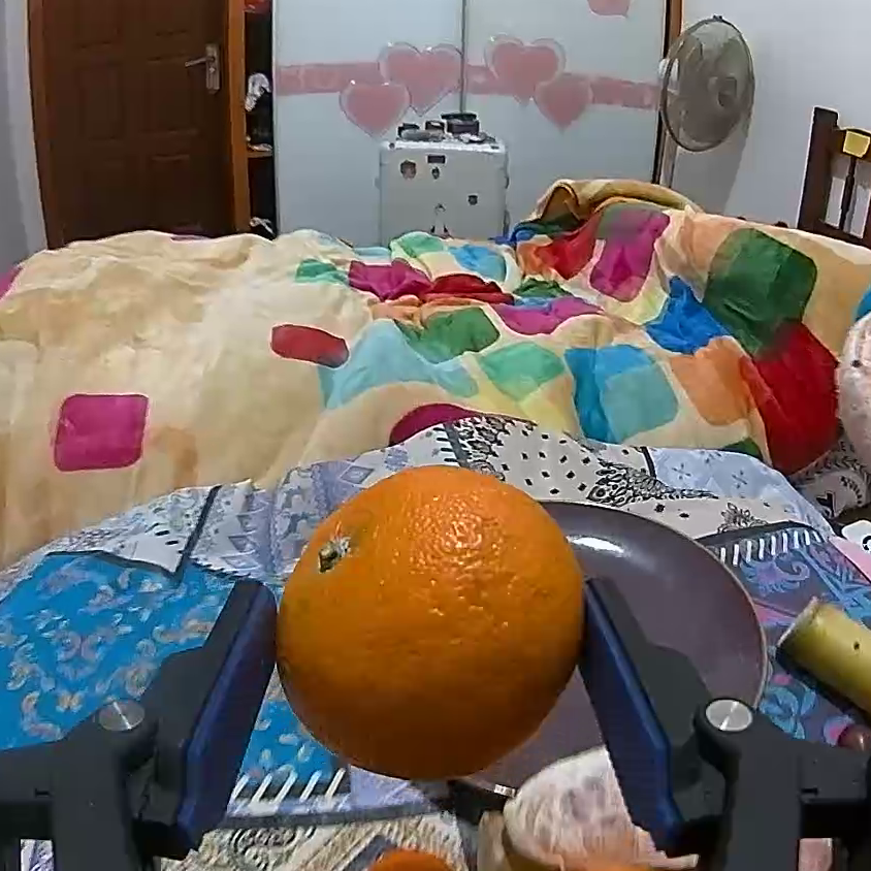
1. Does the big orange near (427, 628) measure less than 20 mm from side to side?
No
